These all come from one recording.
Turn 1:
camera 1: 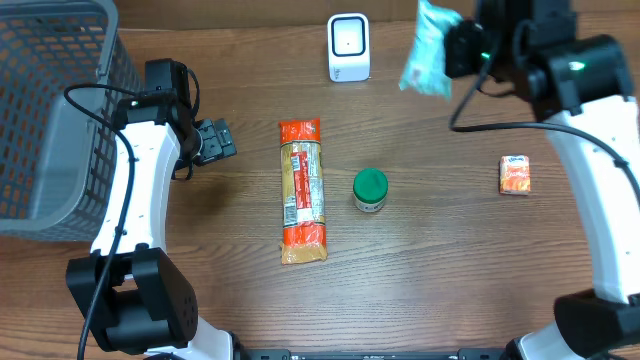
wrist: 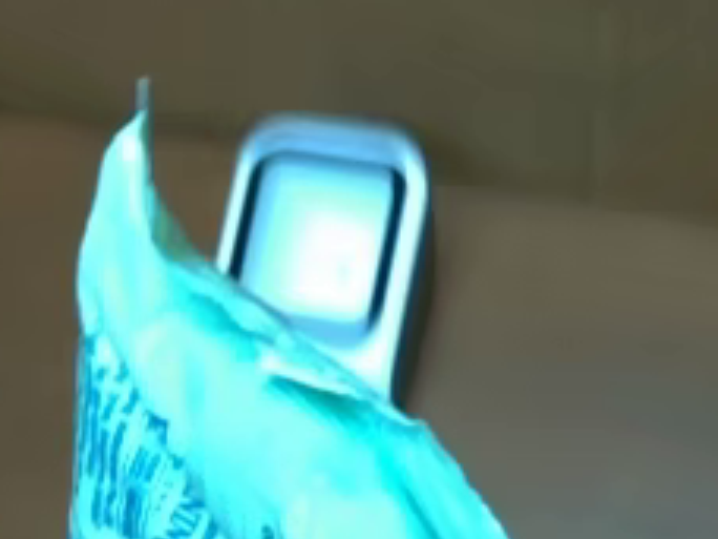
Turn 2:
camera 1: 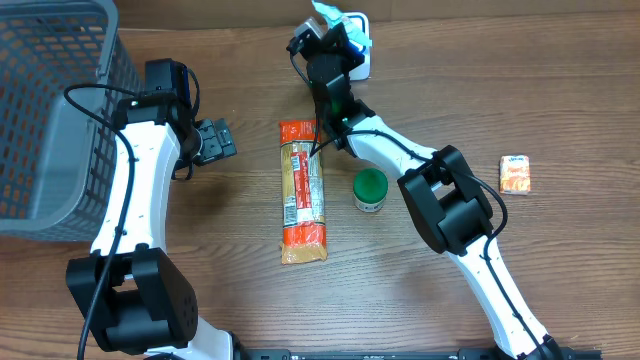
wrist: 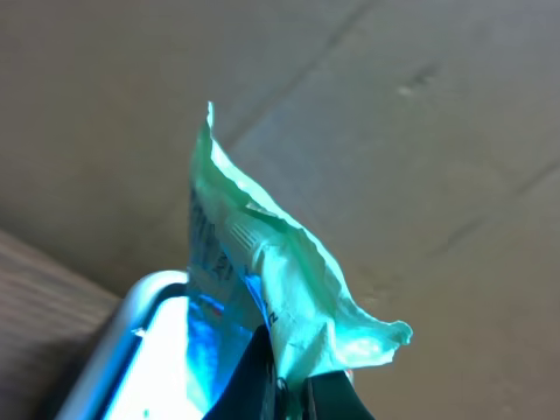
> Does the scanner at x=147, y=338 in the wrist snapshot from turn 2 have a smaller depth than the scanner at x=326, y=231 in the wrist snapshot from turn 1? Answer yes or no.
Yes.
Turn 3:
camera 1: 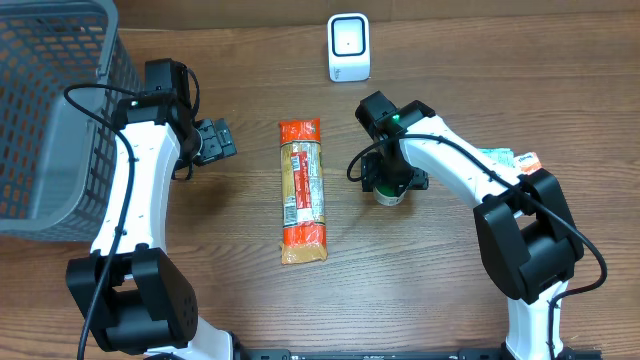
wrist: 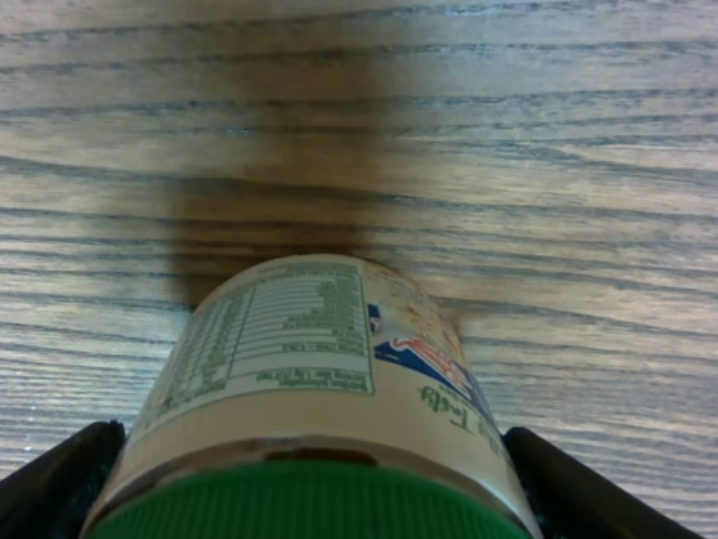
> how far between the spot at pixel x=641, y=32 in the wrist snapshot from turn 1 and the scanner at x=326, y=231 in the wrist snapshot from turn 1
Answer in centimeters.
15.6 cm.
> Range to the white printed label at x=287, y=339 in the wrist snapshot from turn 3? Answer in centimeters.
7.9 cm.
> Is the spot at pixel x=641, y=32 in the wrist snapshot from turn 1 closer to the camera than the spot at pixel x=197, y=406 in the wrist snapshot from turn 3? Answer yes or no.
No.
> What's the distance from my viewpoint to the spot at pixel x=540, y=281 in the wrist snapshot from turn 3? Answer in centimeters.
11.5 cm.
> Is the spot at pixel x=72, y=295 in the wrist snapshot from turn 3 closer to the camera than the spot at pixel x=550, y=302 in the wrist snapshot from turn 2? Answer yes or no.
Yes.
